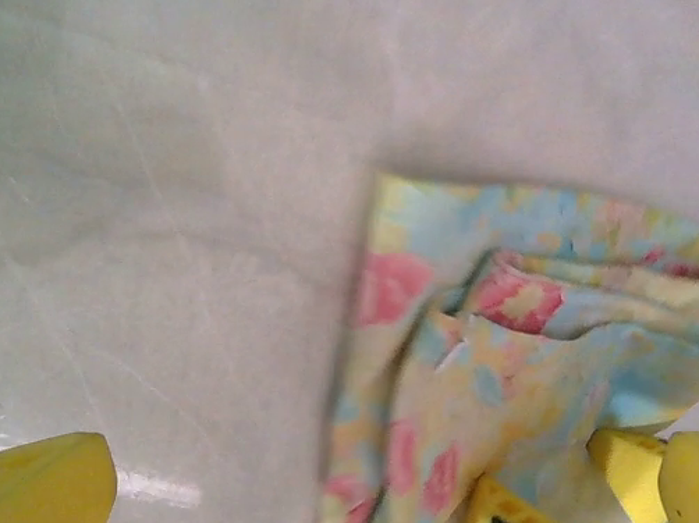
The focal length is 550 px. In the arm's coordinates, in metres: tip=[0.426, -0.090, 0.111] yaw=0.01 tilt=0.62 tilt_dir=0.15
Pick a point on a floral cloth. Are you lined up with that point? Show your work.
Floral cloth: at (527, 319)
Spot straight below the gripper: (205, 284)
Error right in the picture: about 0.125 m
Error up in the picture: about -0.043 m
Picture right, in the arm's axes = (cos(yaw), sin(yaw)) = (cos(0.01), sin(0.01)) = (1.000, 0.010)
Picture up, in the arm's axes = (-sin(yaw), cos(yaw)) = (-0.010, 1.000)
Move = error right * picture right + error up * picture up = 0.125 * (1.000, 0.010) + (-0.043) * (-0.010, 1.000) = (0.125, -0.042) m
Target = tip + move = (0.426, -0.090) + (0.125, -0.042) = (0.551, -0.132) m
Distance to move = sqrt(0.125^2 + (-0.042)^2) = 0.132 m
Lined up (within 0.02 m)? 0.132 >= 0.02, so no
